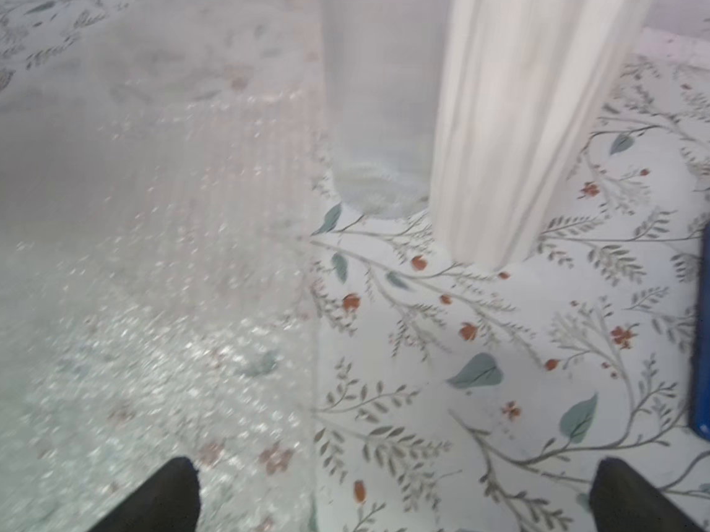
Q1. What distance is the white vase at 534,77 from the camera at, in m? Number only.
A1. 0.157

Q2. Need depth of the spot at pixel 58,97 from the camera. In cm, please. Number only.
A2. 40.5

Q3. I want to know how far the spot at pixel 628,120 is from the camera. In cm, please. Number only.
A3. 33.9

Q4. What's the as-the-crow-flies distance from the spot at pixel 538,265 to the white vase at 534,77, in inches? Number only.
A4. 6.0

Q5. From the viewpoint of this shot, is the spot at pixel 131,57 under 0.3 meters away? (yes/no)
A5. No

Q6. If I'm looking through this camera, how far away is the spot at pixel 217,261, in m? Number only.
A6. 0.302

